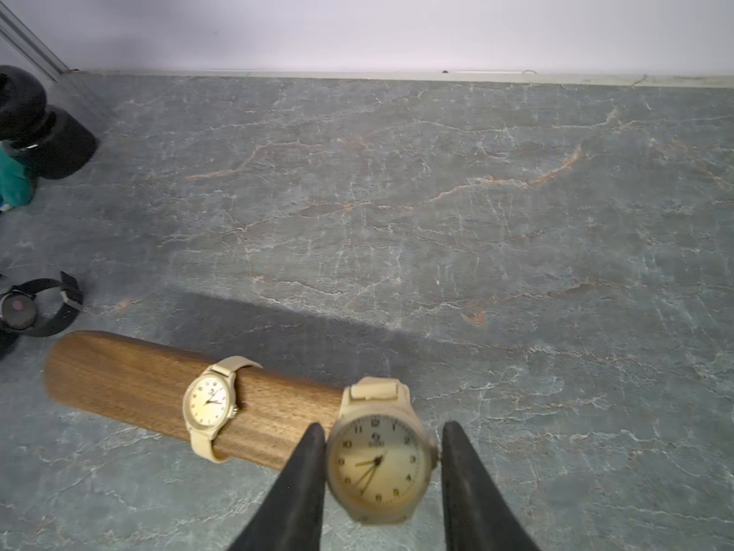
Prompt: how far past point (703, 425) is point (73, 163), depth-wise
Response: roughly 0.240 m

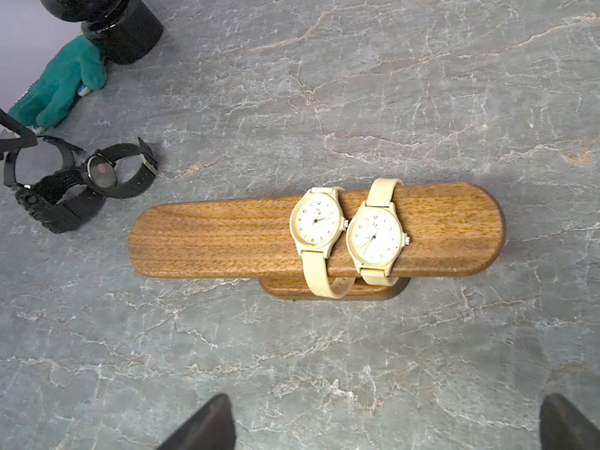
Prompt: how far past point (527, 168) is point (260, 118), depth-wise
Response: roughly 0.164 m

